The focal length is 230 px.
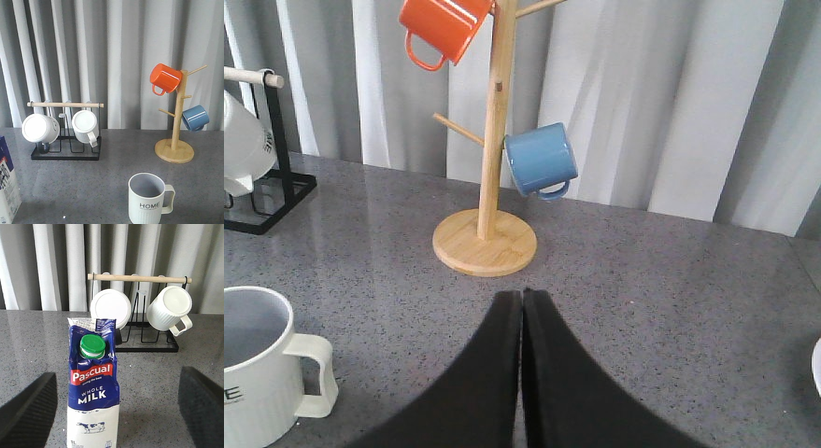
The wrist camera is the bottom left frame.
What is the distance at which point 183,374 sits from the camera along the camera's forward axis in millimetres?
104

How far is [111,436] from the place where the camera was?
0.343 metres

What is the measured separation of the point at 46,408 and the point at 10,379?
42.8 cm

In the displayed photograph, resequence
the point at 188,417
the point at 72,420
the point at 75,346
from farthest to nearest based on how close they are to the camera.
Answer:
the point at 72,420 > the point at 75,346 > the point at 188,417

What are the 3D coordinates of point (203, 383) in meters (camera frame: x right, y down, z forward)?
(0.036, 0.019, 0.090)

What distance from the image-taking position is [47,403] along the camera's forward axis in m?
0.098

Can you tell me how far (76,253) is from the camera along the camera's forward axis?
2.018ft

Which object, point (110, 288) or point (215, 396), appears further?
point (110, 288)

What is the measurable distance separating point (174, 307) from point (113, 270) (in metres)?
0.251

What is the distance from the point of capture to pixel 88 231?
59.2 cm

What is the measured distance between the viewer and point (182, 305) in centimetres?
48.8

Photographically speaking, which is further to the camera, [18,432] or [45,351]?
[45,351]

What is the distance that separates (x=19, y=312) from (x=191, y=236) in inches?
21.23

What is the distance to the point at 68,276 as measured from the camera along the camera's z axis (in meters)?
0.665

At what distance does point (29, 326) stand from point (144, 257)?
0.373m

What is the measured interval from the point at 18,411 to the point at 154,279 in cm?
48.9

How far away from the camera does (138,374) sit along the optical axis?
0.507 meters

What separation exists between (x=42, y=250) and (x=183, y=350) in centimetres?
45.5

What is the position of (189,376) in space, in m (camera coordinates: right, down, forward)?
(0.033, 0.018, 0.098)

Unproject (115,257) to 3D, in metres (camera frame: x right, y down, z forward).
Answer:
(0.011, -0.219, 0.633)

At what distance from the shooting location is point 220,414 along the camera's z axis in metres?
0.076

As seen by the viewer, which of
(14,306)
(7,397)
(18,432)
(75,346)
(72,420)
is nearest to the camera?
(18,432)
